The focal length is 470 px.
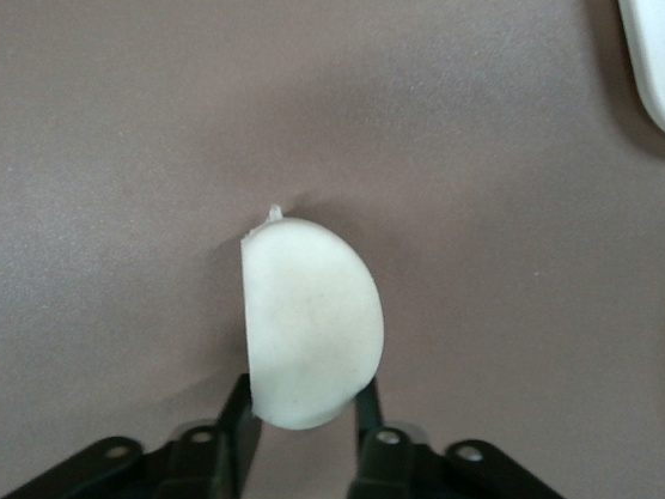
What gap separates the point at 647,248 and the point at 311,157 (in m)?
0.137

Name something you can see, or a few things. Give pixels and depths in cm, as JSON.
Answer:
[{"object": "small white bun", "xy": [309, 323], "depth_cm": 14.1}]

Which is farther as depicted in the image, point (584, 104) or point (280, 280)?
point (584, 104)

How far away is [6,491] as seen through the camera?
0.170 m

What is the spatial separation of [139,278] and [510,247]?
13.6cm

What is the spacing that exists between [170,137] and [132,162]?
15 mm

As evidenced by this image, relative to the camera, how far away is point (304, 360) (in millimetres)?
142

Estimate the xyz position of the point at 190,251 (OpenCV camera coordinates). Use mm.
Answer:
(-50, 1, 163)

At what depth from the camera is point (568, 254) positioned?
178 millimetres

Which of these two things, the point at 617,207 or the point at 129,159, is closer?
the point at 129,159

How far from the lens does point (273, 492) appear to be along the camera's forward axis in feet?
0.596

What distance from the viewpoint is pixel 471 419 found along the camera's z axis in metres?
0.186

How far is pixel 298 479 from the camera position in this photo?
18.2cm

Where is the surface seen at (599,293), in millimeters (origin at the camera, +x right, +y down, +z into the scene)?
(106, 18, 183)

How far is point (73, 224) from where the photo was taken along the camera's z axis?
157 millimetres

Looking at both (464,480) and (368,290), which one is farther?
(368,290)

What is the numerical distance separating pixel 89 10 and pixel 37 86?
0.030 m

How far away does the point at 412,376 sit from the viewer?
0.589ft
